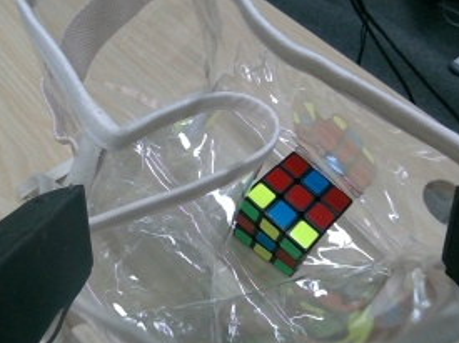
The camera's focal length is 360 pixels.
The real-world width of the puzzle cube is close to 2 inches.
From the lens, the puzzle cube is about 9 inches away.
